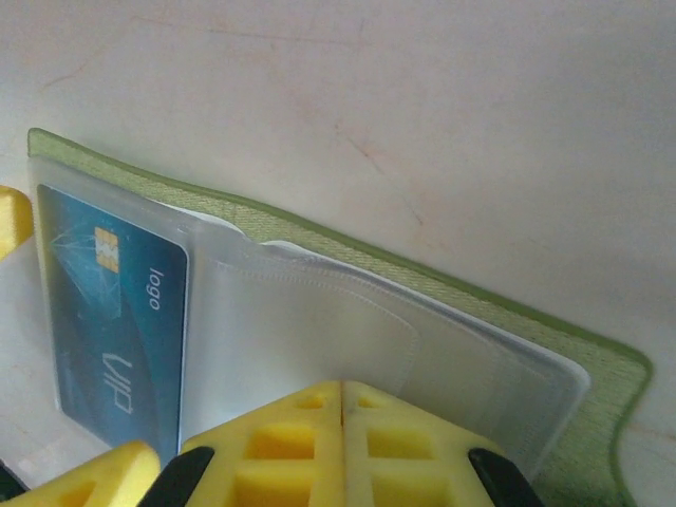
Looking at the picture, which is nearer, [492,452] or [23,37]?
[492,452]

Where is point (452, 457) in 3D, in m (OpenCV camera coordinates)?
(0.018, 0.031, 0.062)

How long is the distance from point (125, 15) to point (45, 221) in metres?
0.059

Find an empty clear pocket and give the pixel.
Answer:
(317, 317)

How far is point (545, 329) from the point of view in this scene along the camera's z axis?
0.232ft

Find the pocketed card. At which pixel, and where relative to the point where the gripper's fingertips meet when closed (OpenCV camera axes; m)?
(116, 327), offset (-0.063, -0.013, 0.021)

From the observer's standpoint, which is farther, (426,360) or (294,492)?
(426,360)

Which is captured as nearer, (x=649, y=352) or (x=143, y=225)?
(x=649, y=352)

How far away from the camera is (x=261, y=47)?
0.280 feet

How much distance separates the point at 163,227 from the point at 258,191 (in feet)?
0.078

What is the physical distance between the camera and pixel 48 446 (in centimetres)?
22.0

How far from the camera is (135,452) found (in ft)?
0.271

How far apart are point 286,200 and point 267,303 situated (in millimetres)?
25

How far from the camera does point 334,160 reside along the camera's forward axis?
0.275 ft

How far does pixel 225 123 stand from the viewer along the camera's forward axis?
0.096 meters

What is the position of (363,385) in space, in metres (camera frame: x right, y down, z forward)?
(0.006, 0.028, 0.087)

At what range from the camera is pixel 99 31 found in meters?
0.109

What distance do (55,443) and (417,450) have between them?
222 mm

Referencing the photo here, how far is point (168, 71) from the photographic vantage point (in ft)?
0.329
